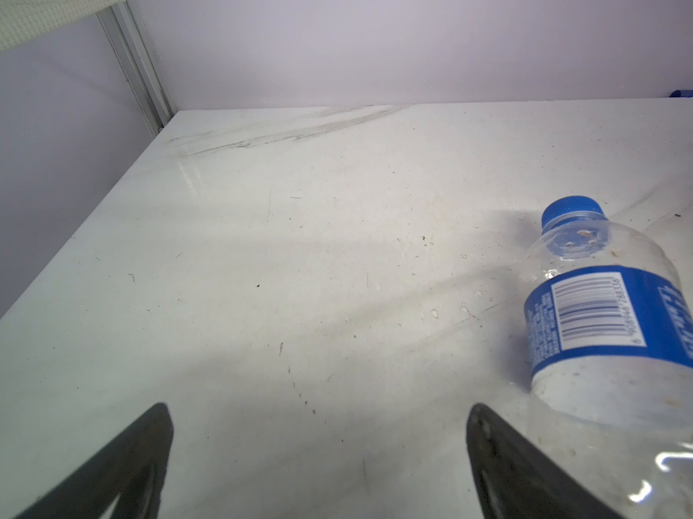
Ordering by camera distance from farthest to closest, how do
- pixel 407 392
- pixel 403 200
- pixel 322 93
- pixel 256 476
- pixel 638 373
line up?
pixel 322 93 → pixel 403 200 → pixel 407 392 → pixel 256 476 → pixel 638 373

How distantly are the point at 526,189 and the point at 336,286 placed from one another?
7.28 inches

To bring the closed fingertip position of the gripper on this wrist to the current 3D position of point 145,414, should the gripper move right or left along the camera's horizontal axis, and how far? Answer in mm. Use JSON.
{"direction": "left", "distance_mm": 50}

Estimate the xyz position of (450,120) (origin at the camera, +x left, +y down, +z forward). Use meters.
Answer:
(-0.117, -0.149, 0.343)

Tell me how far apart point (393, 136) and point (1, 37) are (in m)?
0.293

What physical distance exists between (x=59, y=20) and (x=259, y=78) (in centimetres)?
27.0

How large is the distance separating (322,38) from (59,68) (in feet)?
0.913

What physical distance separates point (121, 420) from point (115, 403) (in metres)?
0.011

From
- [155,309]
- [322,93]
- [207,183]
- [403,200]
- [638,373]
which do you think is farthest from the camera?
[322,93]

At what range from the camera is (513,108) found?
0.359 meters

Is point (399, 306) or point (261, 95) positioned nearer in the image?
point (399, 306)

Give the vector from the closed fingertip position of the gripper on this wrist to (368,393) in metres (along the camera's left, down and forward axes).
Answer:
(-0.020, 0.017, 0.063)

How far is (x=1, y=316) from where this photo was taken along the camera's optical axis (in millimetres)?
194

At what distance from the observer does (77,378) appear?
0.528 feet

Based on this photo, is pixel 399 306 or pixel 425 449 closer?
pixel 425 449

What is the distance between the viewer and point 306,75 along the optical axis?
38.1cm

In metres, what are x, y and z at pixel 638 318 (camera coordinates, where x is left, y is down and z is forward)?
(-0.110, 0.021, 0.121)

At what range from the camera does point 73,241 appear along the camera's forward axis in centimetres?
23.3

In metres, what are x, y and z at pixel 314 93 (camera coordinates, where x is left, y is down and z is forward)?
(0.046, -0.214, 0.396)

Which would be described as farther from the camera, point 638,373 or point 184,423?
point 184,423

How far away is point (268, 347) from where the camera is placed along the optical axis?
0.567ft

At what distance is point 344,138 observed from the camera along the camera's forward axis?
32.4 centimetres

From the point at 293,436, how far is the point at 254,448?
0.020 metres

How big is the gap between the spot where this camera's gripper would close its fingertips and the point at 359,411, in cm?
6.4

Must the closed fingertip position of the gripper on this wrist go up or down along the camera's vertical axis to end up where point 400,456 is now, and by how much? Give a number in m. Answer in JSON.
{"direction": "down", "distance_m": 0.037}

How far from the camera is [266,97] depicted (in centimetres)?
40.1

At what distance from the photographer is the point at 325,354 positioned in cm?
17.0
